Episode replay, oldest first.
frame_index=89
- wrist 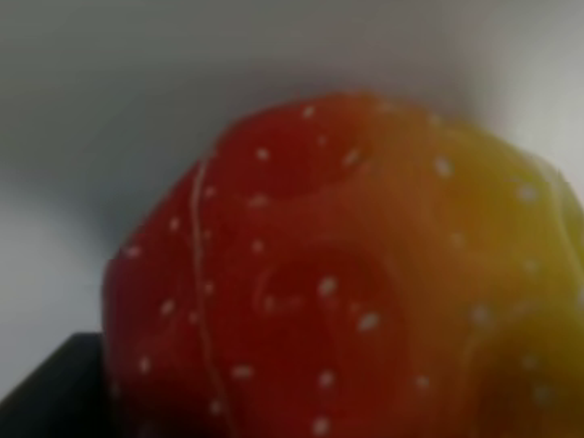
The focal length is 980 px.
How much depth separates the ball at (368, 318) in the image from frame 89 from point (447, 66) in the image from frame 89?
Approximately 0.045 metres.
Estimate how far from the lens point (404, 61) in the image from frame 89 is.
Approximately 0.134 metres.
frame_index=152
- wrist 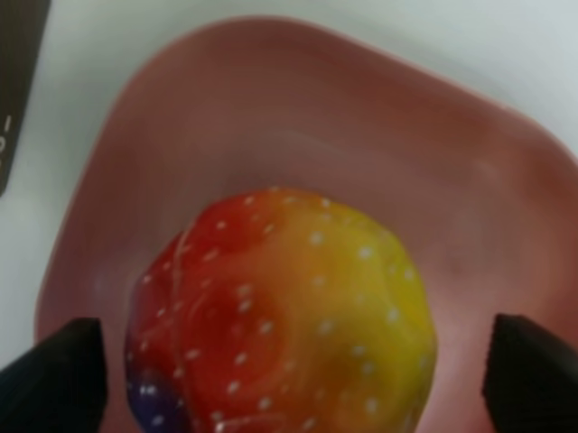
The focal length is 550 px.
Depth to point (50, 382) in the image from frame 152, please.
Approximately 0.089 metres.
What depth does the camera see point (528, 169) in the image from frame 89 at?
Approximately 0.102 metres.
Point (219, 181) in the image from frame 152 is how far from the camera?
Approximately 0.139 metres.
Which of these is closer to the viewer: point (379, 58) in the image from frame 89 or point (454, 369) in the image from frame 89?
Point (454, 369) in the image from frame 89.
